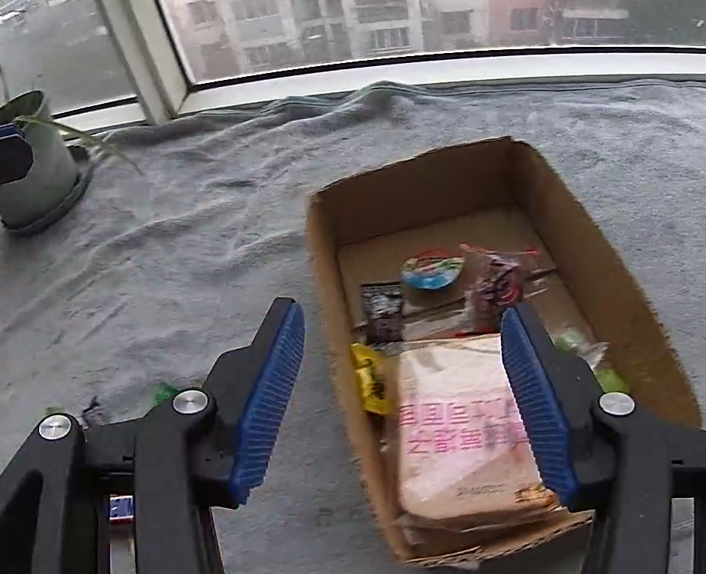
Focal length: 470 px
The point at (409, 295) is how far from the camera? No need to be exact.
It's roughly 33 cm from the lens.
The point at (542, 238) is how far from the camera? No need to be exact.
It's roughly 33 cm from the lens.
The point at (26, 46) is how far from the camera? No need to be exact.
It's roughly 50 cm from the lens.
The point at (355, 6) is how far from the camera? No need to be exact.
It's roughly 44 cm from the lens.
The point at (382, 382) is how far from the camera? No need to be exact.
It's roughly 28 cm from the lens.
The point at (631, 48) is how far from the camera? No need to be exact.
It's roughly 43 cm from the lens.
